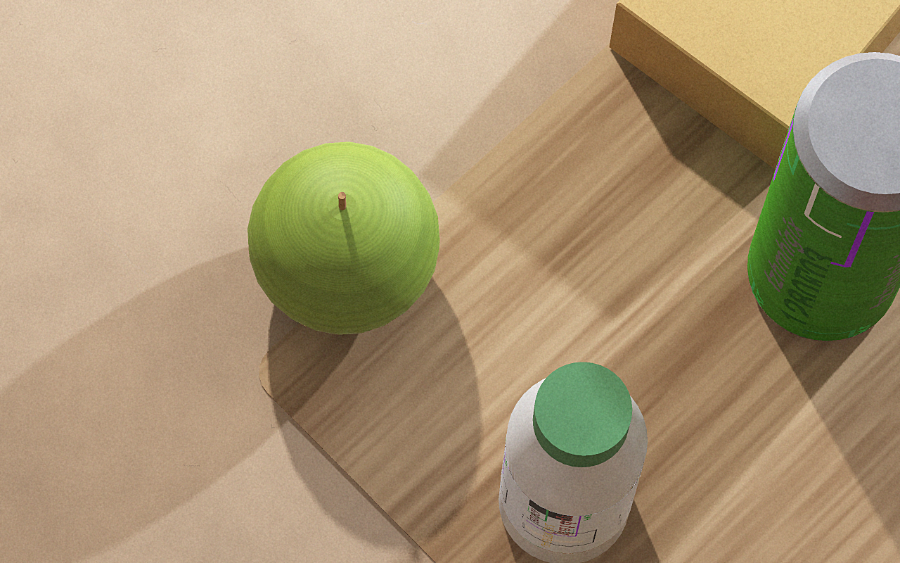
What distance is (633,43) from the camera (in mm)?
1055

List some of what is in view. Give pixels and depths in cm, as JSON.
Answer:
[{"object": "can", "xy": [834, 205], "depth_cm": 92.1}]

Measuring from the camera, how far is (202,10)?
1076 mm

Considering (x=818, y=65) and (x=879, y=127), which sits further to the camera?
(x=818, y=65)

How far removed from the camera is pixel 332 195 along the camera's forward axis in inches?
38.89

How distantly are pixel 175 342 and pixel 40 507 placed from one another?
7.3cm

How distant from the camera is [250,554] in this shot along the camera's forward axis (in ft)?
3.311

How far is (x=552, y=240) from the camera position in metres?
1.048

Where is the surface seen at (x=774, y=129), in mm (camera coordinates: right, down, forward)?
(112, -52, 1031)

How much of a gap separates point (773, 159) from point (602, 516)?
164 mm

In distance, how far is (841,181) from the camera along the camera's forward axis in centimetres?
91.3

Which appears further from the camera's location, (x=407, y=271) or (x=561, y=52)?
(x=561, y=52)

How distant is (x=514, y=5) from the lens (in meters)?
1.079

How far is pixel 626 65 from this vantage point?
1.071 metres

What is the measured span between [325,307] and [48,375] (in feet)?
0.347

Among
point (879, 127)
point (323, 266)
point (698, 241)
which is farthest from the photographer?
point (698, 241)

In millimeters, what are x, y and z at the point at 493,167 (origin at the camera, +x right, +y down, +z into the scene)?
(16, -40, 1057)

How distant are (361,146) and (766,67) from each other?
5.63 inches
